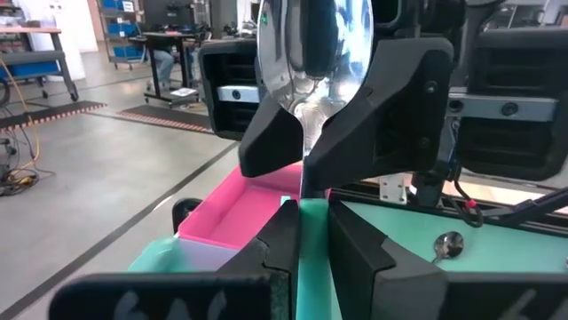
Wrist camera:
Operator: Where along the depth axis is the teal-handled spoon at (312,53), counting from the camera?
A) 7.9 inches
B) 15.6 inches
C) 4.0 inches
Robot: C
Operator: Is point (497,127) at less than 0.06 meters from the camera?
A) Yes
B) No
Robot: B
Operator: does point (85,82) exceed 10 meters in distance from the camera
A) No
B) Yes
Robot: A
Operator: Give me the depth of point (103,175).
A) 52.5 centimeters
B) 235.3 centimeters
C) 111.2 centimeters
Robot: B
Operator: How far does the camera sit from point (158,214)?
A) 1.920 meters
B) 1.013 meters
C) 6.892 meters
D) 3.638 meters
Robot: A
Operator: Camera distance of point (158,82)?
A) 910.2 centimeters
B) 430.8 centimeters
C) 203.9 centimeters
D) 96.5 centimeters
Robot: B
